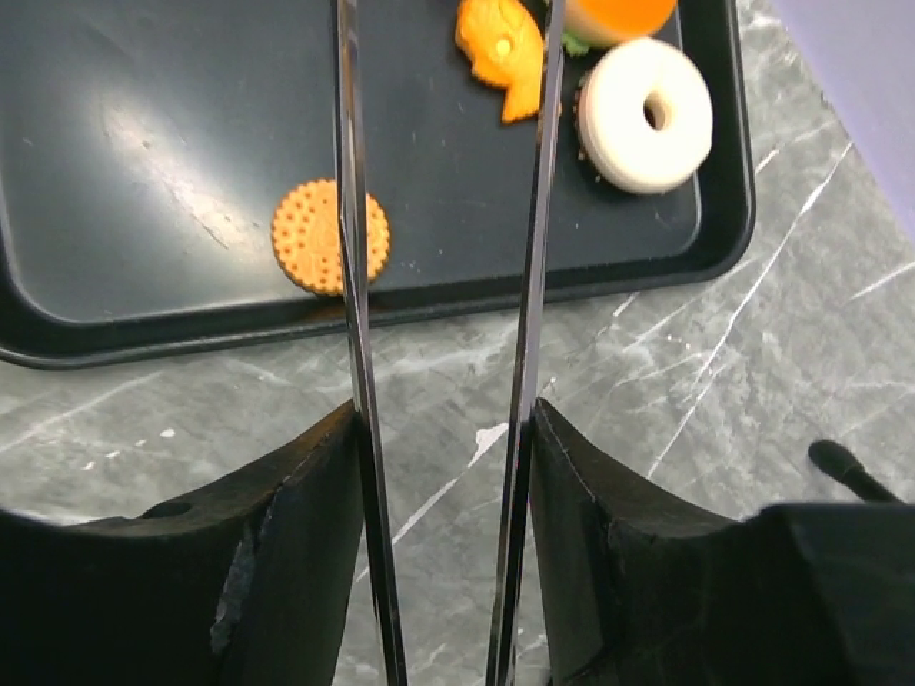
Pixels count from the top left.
Question: left/right distance from the fingertips to the white donut
Report lengths in centimeters.
Answer: 8.4 to the right

Question: how far is the hand from the microphone at the finger tips
Report lengths in centimeters. Leave out the unit.
Answer: 27.7

Question: Could you tell me how far to the left or right the black tray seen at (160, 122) is from the fingers in centimeters?
Answer: 11.7 to the left

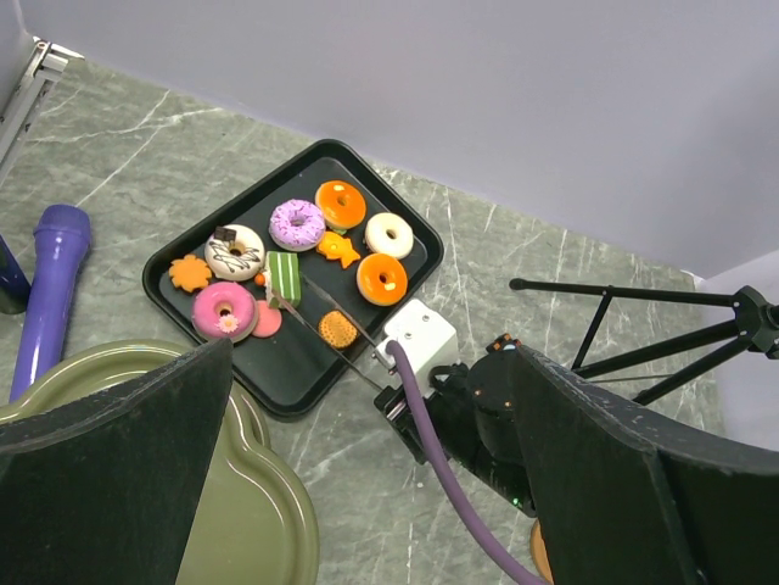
Question: left/right distance from the fingertips to the white donut seen at (236, 261)
Report lengths in centimeters.
Answer: 17.1 to the left

Question: how far is the hand from the pink donut seen at (223, 307) at the finger tips
Report lengths in centimeters. Leave out the unit.
Answer: 40.5

Question: Could you tell me how far to the left or right the black tray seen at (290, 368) is from the fingers in centimeters?
Answer: 11.0 to the left

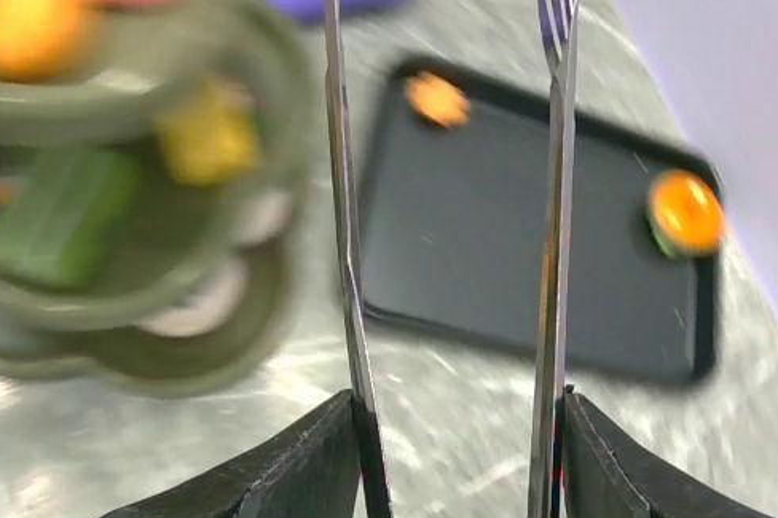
Question: left/right distance from the fingertips to the orange flower-shaped pastry seen at (440, 101)
Report lengths in centimeters.
Answer: 3.4 to the left

Question: how far is the hand from the black tray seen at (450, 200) at the finger tips
Report lengths in centimeters. Leave out the unit.
Answer: 40.2

